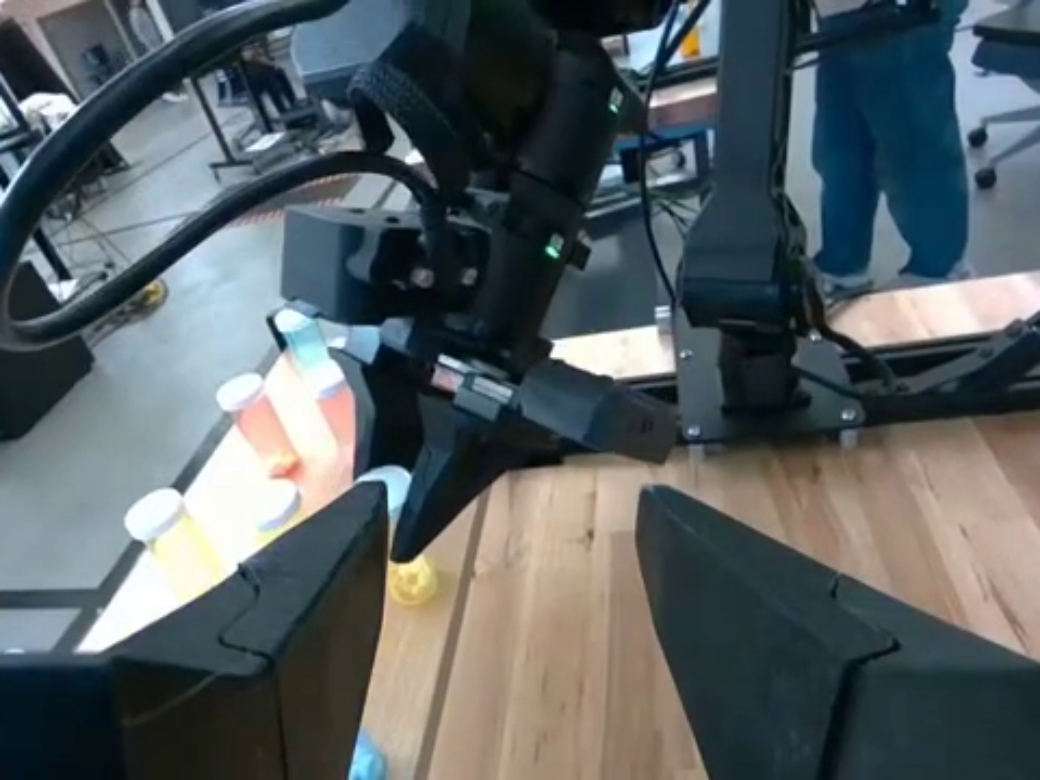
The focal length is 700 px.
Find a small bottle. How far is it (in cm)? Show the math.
Location: (161, 523)
Opposite edges: (154, 557), (200, 528)
Size in the image = √((200 − 154)² + (557 − 528)²) = 54 px
Real size ≈ 2.4 cm
Distance = focal length × real size ÷ size in the image = 700 × 2.4 ÷ 54 = 31.1 cm
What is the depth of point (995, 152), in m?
2.363
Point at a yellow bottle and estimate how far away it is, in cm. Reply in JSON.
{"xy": [410, 577], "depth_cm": 31.5}
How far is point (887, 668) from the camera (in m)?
0.057
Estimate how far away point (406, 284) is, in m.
0.257
